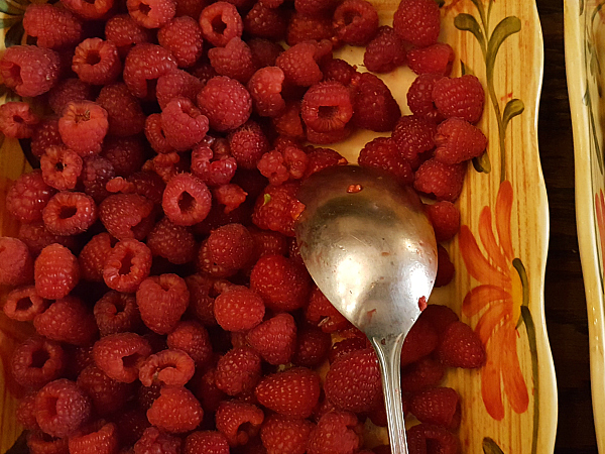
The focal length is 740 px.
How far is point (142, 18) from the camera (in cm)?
27.3
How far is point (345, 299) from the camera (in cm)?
25.3
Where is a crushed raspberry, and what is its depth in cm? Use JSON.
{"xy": [29, 70], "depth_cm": 26.6}
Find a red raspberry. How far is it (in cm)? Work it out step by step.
Location: (354, 381)
Edge pixels: (345, 409), (368, 347)
Size in pixels = sqrt((368 - 345)^2 + (409 - 347)^2) = 66 px
Physical size ≈ 2.2 cm
Distance from the camera = focal length * physical size / size in pixels = 740 * 2.2 / 66 = 24.7 cm
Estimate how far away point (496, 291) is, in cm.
25.5
